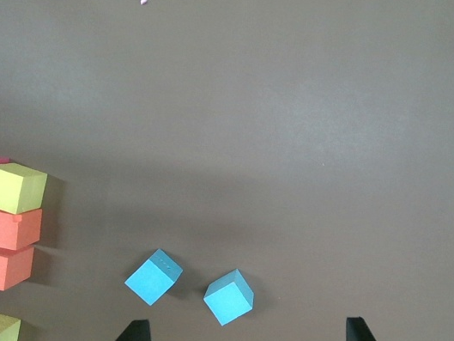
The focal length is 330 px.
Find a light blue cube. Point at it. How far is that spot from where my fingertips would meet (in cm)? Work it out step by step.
Where the fingertips would meet: pixel (249, 322), depth: about 16.4 cm
Light blue cube: pixel (228, 296), depth: about 55.5 cm
Ahead = object depth - fingertip depth = 55.5 - 16.4 = 39.1 cm
Right of the fingertips: about -6.0 cm
Down from the fingertips: about 9.9 cm
Straight-line distance = sqrt(ahead^2 + right^2 + down^2) = sqrt(39.1^2 + (-6.0)^2 + 9.9^2) = 40.8 cm
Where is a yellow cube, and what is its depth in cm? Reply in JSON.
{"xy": [21, 185], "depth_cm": 51.5}
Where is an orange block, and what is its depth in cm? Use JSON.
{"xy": [16, 230], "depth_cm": 52.7}
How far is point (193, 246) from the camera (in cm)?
59.8
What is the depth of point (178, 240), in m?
0.595
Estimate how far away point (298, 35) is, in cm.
54.1
